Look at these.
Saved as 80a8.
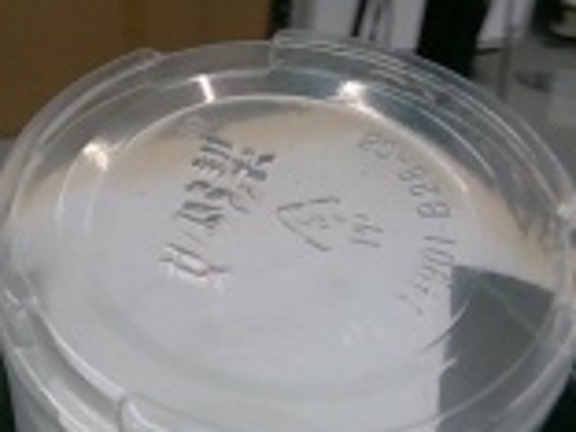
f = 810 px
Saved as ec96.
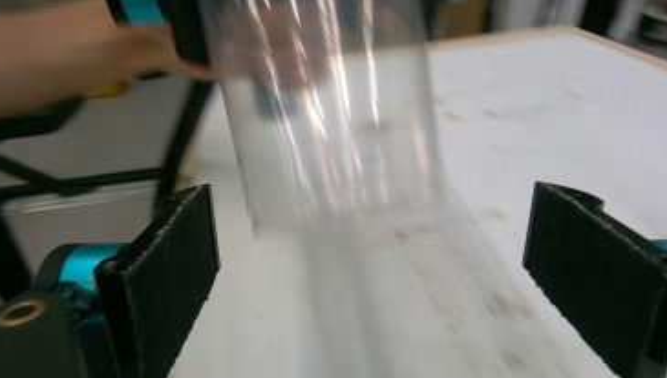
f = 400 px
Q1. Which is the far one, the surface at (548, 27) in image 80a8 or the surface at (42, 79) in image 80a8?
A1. The surface at (548, 27) in image 80a8, by depth.

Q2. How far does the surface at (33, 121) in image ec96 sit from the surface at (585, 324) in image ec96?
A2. approx 1.4 feet

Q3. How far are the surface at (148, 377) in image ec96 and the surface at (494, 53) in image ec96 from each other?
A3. Roughly 1.8 feet.

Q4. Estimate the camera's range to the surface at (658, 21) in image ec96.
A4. The depth is 7.6 feet.

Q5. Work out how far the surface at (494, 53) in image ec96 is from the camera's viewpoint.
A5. 1.7 feet or so.

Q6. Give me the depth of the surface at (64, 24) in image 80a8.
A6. The depth is 6.3 feet.

